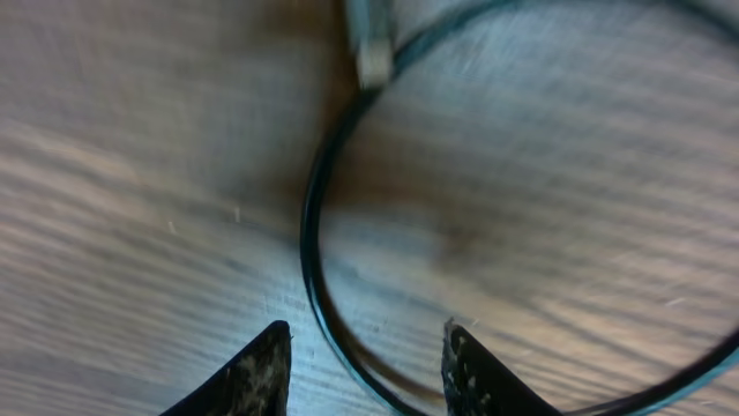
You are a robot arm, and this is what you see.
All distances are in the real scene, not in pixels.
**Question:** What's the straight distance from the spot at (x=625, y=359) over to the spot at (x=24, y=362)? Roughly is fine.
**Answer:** 19 cm.

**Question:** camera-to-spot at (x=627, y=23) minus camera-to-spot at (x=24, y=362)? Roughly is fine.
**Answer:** -3 cm.

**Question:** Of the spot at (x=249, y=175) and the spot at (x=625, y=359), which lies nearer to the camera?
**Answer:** The spot at (x=249, y=175).

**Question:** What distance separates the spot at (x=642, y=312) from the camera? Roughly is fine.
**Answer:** 12 cm.

